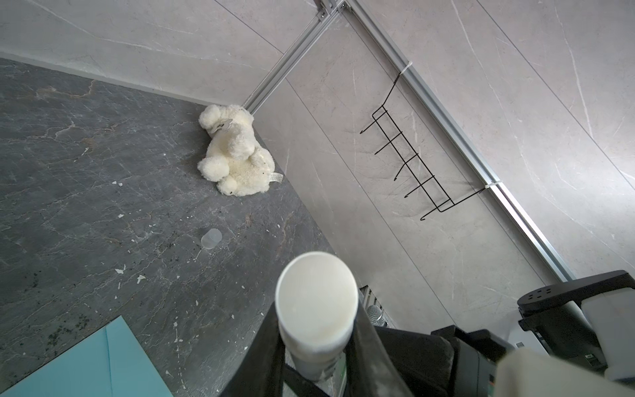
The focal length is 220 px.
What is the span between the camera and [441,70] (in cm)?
60.6

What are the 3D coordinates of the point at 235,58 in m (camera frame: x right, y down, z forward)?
(-0.226, -0.335, 0.613)

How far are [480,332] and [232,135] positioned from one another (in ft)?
1.558

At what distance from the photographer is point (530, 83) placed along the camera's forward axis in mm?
541

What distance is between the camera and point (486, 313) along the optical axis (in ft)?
2.112

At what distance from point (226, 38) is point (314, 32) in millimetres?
285

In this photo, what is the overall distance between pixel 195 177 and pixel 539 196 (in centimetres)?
82.6

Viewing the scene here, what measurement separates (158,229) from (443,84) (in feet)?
2.382

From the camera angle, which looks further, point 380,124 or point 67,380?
point 380,124

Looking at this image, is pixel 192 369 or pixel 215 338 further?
pixel 215 338

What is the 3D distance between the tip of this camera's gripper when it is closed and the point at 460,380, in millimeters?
68

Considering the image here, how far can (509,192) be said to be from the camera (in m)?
0.582

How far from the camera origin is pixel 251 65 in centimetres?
67.3

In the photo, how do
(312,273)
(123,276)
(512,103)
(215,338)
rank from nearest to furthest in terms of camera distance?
(312,273)
(123,276)
(215,338)
(512,103)

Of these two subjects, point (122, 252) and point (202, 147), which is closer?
point (122, 252)

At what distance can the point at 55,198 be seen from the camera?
27.0 centimetres

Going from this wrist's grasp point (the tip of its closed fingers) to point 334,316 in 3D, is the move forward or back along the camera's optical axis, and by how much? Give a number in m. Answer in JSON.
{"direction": "back", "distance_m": 0.037}

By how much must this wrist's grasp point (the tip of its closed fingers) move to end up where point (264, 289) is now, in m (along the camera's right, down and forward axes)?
(-0.102, 0.135, 0.338)

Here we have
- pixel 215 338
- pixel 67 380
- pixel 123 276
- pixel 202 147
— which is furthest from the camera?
pixel 202 147

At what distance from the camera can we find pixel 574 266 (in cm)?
55.7

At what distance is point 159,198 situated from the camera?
37.1 centimetres

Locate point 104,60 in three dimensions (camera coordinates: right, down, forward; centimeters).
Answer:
(-40.3, -22.4, 41.8)

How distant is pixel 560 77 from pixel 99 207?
93.4 cm

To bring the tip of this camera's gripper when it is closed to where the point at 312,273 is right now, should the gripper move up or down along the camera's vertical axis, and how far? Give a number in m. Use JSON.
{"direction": "up", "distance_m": 0.028}

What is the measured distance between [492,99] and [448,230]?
34.6cm

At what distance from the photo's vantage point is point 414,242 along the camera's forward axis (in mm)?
692

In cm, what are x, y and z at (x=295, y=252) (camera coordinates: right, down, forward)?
(-5.6, 15.4, 56.6)
